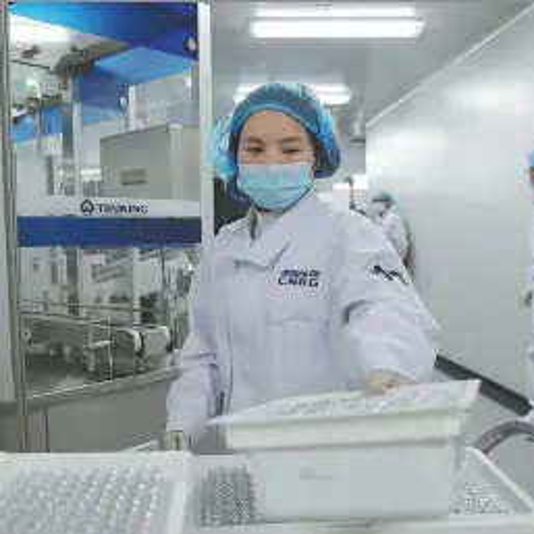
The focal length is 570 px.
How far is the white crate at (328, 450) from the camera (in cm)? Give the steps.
Edges: (209, 422), (477, 395)
Physical size ≈ 24.6 cm
Size in the image = √((477 - 209)² + (422 - 395)²) = 269 px
Distance = focal length × physical size / size in the image = 570 × 24.6 / 269 = 52.1 cm
